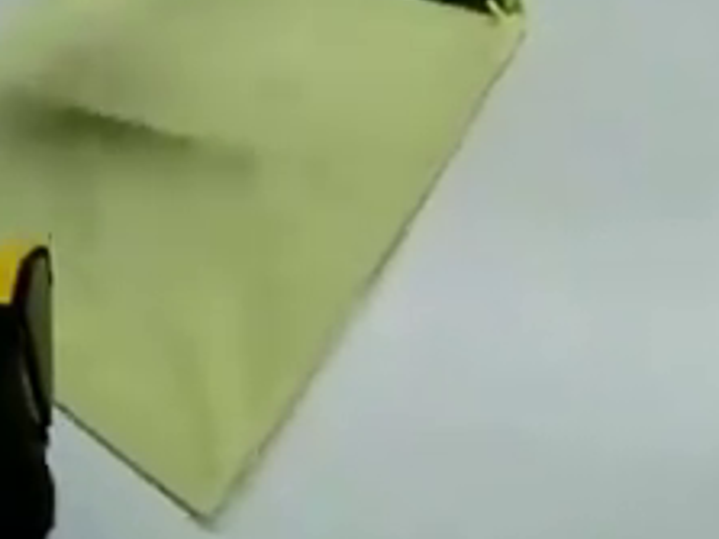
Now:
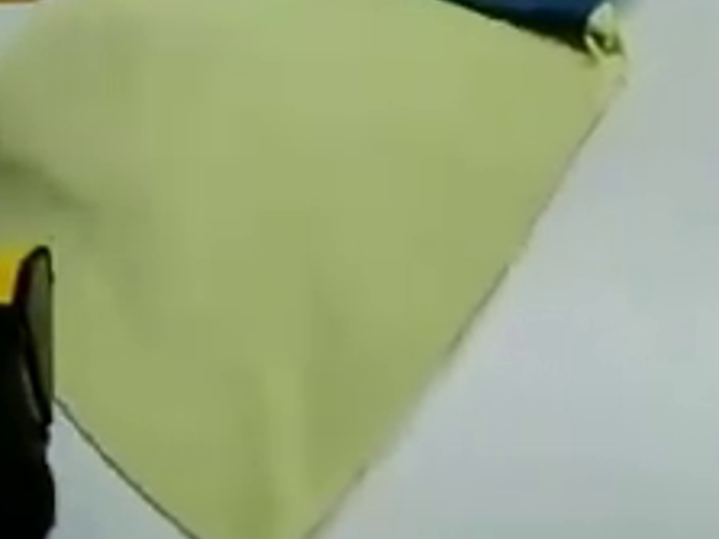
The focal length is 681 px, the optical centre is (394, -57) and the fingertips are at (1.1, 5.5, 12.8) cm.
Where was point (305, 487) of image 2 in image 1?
[244, 418]
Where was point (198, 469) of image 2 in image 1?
[147, 411]
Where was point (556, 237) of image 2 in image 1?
[462, 179]
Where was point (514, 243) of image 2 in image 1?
[423, 187]
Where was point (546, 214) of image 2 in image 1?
[452, 162]
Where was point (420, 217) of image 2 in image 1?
[337, 171]
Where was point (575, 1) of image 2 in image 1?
out of view
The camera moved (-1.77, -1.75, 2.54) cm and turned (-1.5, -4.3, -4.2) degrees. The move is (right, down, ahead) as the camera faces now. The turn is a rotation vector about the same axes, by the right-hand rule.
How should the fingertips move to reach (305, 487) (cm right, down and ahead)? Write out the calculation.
Match in image 1: (244, 418)
Lens distortion: too large to triangulate
Depth ≈ 13.9 cm
Right of the camera ≈ -2.4 cm
Down from the camera ≈ 14.7 cm
Offset = (right, down, depth) - fingertips = (-2.4, 14.7, 13.9) - (1.1, 5.5, 12.8) = (-3.5, 9.2, 1.1) cm
Between the fingers? no
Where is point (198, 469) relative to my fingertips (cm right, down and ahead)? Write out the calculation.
Match in image 1: (147, 411)
Lens distortion: too large to triangulate
Depth ≈ 14.7 cm
Right of the camera ≈ -5.7 cm
Down from the camera ≈ 15.2 cm
Offset = (right, down, depth) - fingertips = (-5.7, 15.2, 14.7) - (1.1, 5.5, 12.8) = (-6.8, 9.7, 1.9) cm
Between the fingers? no
